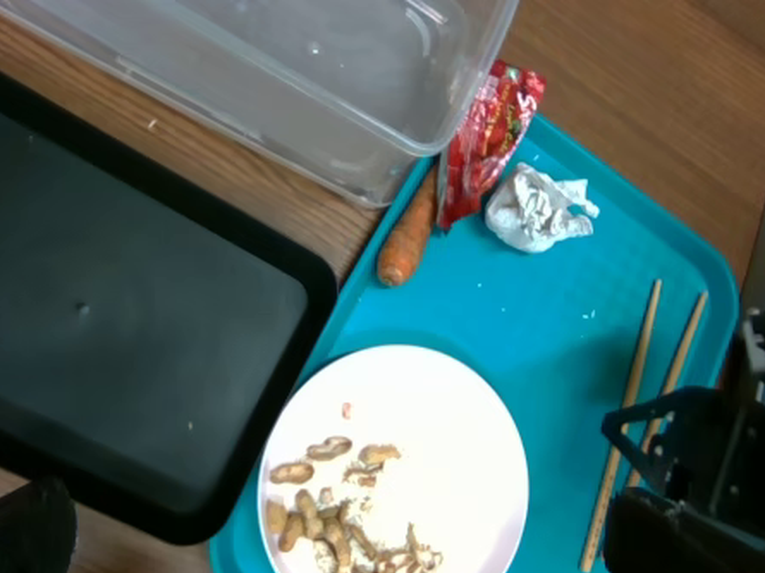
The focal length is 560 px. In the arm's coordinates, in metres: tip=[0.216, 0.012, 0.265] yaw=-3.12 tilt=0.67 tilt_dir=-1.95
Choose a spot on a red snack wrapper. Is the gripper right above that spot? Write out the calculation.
Red snack wrapper: pixel (483, 145)
Going straight down, the gripper lands at: (211, 426)
Error right in the image ≈ 0.182 m
Error up in the image ≈ 0.200 m
Image right, in the arm's axes = (cos(yaw), sin(yaw)) = (cos(-3.12), sin(-3.12)) = (-1.000, -0.022)
Image up, in the arm's axes = (-sin(yaw), cos(yaw)) = (0.022, -1.000)
Move = error right × image right + error up × image up = 0.182 × (-1.000, -0.022) + 0.200 × (0.022, -1.000) = (-0.178, -0.204) m
Target = tip + move = (0.216, 0.012) + (-0.178, -0.204) = (0.038, -0.192) m
Length of the move = √((-0.178)² + (-0.204)²) = 0.271 m
Lined up (within 0.02 m)? 0.271 ≥ 0.02, so no
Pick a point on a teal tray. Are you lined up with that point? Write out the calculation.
Teal tray: pixel (533, 317)
Going straight down, the gripper lands at: (211, 426)
Error right in the image ≈ 0.238 m
Error up in the image ≈ 0.080 m
Image right, in the arm's axes = (cos(yaw), sin(yaw)) = (cos(-3.12), sin(-3.12)) = (-1.000, -0.022)
Image up, in the arm's axes = (-sin(yaw), cos(yaw)) = (0.022, -1.000)
Move = error right × image right + error up × image up = 0.238 × (-1.000, -0.022) + 0.080 × (0.022, -1.000) = (-0.236, -0.085) m
Target = tip + move = (0.216, 0.012) + (-0.236, -0.085) = (-0.020, -0.073) m
Length of the move = √((-0.236)² + (-0.085)²) = 0.251 m
Lined up (within 0.02 m)? 0.251 ≥ 0.02, so no
